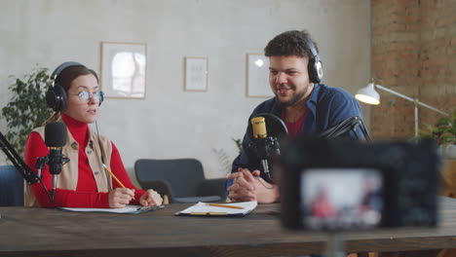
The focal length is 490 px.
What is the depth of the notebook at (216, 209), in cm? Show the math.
Edge pixels: (183, 209), (256, 207)
True size across the view ~ 25.3 cm
Size in the image = sqrt((256 - 183)**2 + (209 - 207)**2) = 73 px
Depth = focal length * true size / size in the image = 490 * 25.3 / 73 = 169.8 cm
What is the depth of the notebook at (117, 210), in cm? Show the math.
Edge pixels: (59, 208), (163, 208)
True size across the view ~ 36.3 cm
Size in the image = 163 - 59 = 104 px
Depth = focal length * true size / size in the image = 490 * 36.3 / 104 = 171.0 cm
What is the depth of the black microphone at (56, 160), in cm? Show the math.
Edge pixels: (49, 122), (53, 198)
True size across the view ~ 25.5 cm
Size in the image = sqrt((53 - 49)**2 + (198 - 122)**2) = 76 px
Depth = focal length * true size / size in the image = 490 * 25.5 / 76 = 164.4 cm
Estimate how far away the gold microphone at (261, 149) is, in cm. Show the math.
Edge pixels: (257, 116), (265, 174)
True size across the view ~ 19.2 cm
Size in the image = sqrt((265 - 257)**2 + (174 - 116)**2) = 59 px
Depth = focal length * true size / size in the image = 490 * 19.2 / 59 = 159.5 cm
